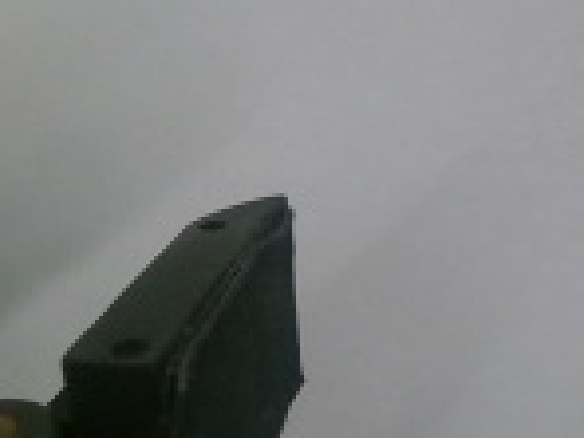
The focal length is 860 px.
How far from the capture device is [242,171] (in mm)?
197

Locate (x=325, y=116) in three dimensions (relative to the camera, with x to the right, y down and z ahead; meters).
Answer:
(0.009, -0.024, 0.205)

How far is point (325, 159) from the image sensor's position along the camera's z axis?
0.654ft

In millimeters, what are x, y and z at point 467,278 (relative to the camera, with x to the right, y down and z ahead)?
(39, 13, 187)

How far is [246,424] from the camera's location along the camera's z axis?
0.297ft

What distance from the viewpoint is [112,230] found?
189mm

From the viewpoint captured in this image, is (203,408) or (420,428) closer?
(203,408)

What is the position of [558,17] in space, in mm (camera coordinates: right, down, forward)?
(72, -55, 226)

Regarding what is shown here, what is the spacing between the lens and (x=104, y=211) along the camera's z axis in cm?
19.0

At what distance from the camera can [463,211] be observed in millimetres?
195

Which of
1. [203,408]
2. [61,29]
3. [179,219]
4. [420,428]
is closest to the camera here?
[203,408]

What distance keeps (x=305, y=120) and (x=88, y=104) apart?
1.84 inches

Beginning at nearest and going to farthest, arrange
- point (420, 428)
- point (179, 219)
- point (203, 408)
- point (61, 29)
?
point (203, 408)
point (420, 428)
point (179, 219)
point (61, 29)

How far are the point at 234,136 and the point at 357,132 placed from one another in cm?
2.8

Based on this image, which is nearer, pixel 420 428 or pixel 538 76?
pixel 420 428

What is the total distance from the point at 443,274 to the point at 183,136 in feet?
0.214

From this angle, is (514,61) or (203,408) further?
(514,61)

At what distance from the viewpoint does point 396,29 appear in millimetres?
219

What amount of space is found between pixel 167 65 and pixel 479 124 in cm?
7.4

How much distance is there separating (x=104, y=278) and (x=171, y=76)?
5.2cm

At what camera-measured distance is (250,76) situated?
209mm

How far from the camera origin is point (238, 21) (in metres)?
0.217

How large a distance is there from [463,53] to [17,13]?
104 mm
